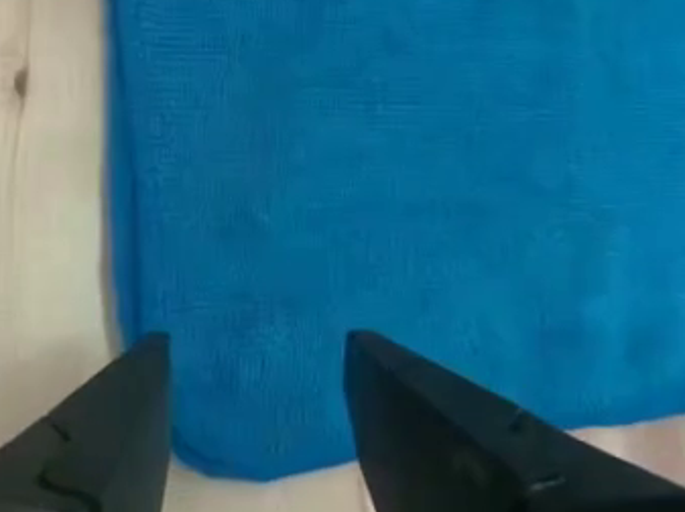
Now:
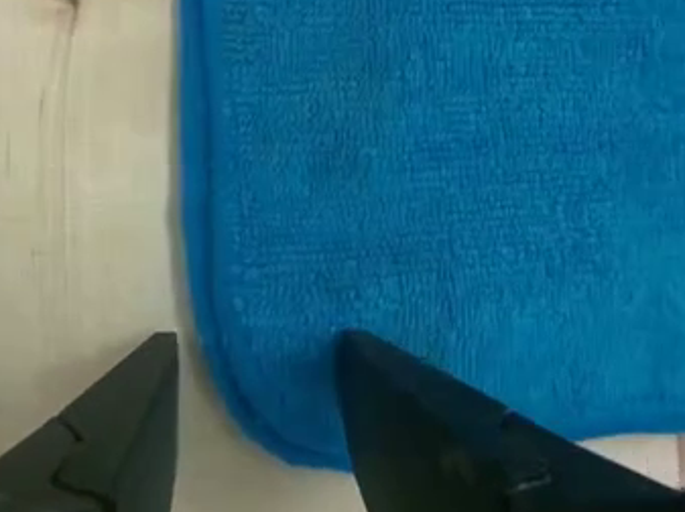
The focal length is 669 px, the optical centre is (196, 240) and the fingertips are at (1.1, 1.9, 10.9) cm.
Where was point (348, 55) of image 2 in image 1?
[244, 141]
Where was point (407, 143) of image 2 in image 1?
[292, 210]
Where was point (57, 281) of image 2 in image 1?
[6, 327]
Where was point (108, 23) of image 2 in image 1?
[51, 111]
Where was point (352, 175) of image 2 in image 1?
[250, 235]
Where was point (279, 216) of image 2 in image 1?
[192, 268]
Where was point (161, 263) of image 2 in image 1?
[95, 310]
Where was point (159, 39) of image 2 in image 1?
[93, 125]
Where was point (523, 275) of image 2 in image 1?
[384, 314]
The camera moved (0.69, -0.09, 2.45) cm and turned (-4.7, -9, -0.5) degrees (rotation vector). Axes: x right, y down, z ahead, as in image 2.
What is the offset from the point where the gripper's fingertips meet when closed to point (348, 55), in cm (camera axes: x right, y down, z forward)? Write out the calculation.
Same point in image 1: (244, 141)
Lens distortion: small
Corrected for the turn = (244, 141) rotated by (4.7, 9, 0.5) degrees = (355, 82)
Parallax in y = 82 - 55 = 27 px
Pixels from centre = 82 - 240 = -158 px
Depth = (focal length × move down - pixels from centre × move ahead) / parallax = (669 × (-0.09) - (-158) × 2.45) / 27 = (-60.21 - (-387.1)) / 27 = 326.89 / 27 = 12.1 cm
Right of the camera = (x - centre x) × depth / focal length = (348 - 196) × 12.1 / 669 = 2.7 cm
Down from the camera = (y - centre y) × depth / focal length = (55 - 240) × 12.1 / 669 = -3.3 cm
Offset = (right, down, depth) - fingertips = (2.7, -3.3, 12.1) - (1.1, 1.9, 10.9) = (1.6, -5.2, 1.2) cm
Would the fingertips close on that exact spot? no
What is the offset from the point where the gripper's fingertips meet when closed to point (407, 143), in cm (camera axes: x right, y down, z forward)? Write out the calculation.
Same point in image 1: (292, 210)
Lens distortion: small, but the point shifts too little to triangulate reliably
Depth by eye ≈ 12.2 cm
Right of the camera = (x - centre x) × depth / focal length = (407 - 196) × 12.2 / 669 = 3.8 cm
Down from the camera = (y - centre y) × depth / focal length = (143 - 240) × 12.2 / 669 = -1.8 cm
Offset = (right, down, depth) - fingertips = (3.8, -1.8, 12.2) - (1.1, 1.9, 10.9) = (2.7, -3.7, 1.3) cm
Would the fingertips close on that exact spot? no
